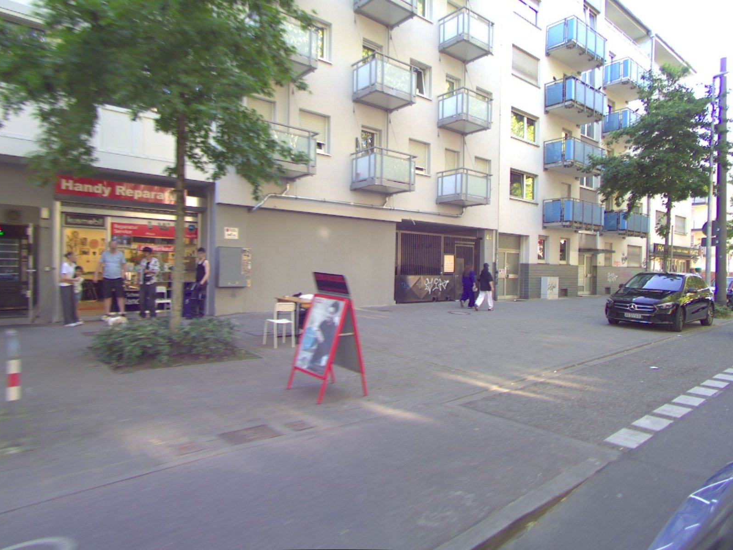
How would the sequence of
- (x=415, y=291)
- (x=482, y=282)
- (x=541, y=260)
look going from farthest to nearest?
(x=541, y=260) > (x=415, y=291) > (x=482, y=282)

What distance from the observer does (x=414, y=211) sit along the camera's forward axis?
16471mm

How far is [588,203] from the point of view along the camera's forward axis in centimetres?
2282

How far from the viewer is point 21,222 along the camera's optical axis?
9.83 metres

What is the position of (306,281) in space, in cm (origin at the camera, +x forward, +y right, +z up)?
(1379, -184, -18)

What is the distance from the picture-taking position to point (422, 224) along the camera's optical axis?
62.5 ft

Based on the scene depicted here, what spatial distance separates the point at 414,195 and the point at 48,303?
38.0ft

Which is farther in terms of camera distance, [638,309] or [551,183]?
[551,183]

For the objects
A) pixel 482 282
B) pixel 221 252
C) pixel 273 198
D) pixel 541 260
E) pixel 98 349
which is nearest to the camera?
pixel 98 349

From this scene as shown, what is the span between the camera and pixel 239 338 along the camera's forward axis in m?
8.58

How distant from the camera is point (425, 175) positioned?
660 inches

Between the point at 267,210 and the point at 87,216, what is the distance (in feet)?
14.9

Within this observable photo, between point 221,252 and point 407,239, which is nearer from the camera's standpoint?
point 221,252

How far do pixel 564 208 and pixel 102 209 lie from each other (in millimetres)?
19789

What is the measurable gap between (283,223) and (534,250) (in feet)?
45.5

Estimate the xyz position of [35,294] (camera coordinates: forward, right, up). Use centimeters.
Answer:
(971, -739, -42)

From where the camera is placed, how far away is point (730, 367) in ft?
25.2

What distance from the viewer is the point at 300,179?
13276 millimetres

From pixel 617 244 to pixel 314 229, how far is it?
2211cm

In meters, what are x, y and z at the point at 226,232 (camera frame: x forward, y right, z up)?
(12.05, -3.80, 1.10)

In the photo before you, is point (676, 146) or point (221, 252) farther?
point (676, 146)

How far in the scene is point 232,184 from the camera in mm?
11873

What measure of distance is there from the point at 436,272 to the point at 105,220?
1175 centimetres
